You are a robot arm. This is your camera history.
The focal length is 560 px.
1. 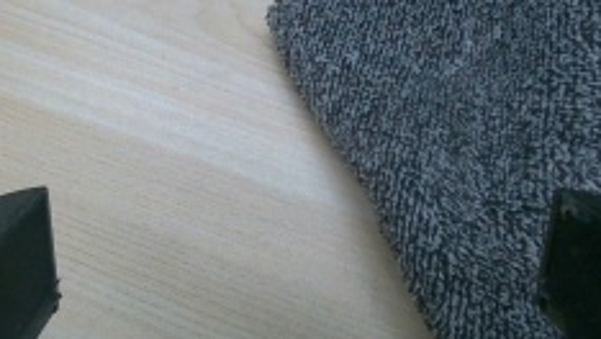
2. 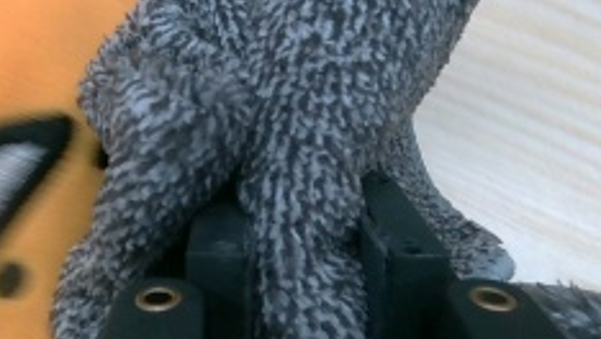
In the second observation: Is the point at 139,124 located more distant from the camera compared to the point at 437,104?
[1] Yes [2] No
2
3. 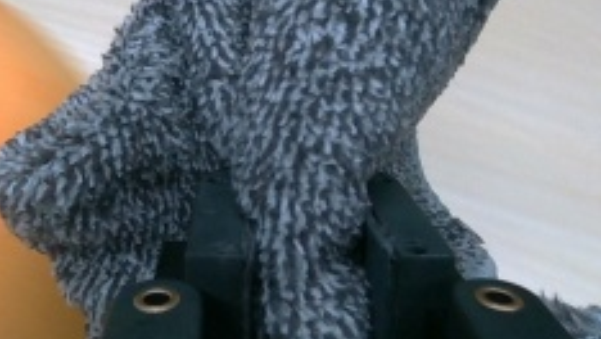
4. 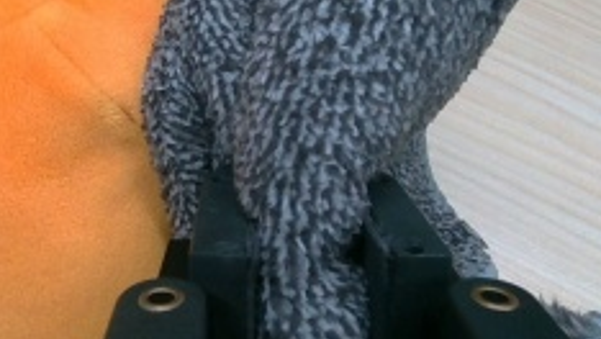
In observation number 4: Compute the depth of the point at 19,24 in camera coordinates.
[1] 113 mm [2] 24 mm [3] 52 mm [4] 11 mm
1
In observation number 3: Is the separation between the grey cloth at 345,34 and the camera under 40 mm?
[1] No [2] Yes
1
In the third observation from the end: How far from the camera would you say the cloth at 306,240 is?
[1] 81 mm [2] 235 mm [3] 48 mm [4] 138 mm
1
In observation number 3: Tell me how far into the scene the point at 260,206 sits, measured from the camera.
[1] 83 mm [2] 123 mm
1
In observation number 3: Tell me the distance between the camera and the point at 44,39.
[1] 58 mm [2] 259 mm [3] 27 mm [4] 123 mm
2
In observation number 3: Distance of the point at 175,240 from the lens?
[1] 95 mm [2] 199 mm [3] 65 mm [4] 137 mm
1
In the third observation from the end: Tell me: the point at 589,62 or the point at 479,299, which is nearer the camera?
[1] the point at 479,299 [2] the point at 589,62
1
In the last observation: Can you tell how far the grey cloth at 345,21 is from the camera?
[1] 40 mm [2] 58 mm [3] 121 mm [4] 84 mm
4
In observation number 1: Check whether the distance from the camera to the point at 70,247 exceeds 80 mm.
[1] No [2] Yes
2
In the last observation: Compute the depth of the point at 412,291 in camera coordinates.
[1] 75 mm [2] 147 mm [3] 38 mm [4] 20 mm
1
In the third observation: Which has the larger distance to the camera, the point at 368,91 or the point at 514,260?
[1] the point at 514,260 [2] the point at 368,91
1
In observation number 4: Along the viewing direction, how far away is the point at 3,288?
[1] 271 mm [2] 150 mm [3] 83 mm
3
